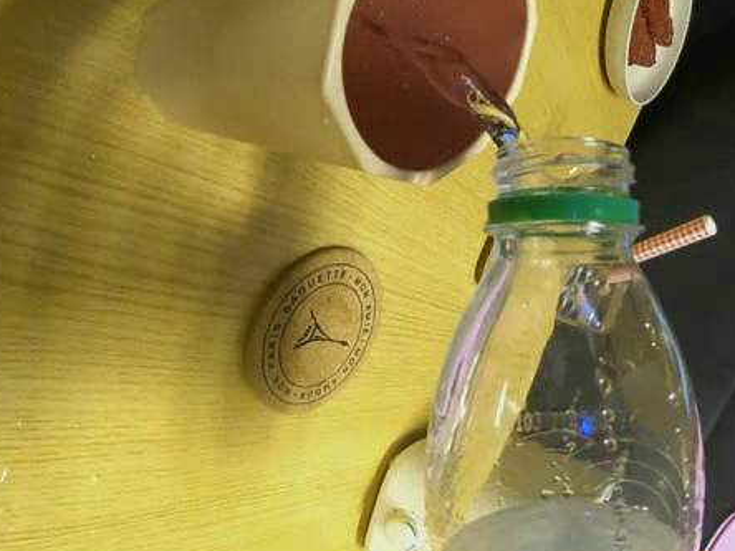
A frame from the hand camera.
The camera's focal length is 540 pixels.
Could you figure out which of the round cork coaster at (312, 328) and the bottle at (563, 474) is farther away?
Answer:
The more distant is the round cork coaster.
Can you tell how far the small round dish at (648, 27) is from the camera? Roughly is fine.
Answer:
About 46 centimeters.
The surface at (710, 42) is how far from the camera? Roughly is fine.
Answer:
Around 61 centimeters.
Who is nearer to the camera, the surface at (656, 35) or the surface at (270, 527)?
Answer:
That would be the surface at (270, 527).
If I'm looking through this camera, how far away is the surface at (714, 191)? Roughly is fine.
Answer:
The depth is 58 centimeters.
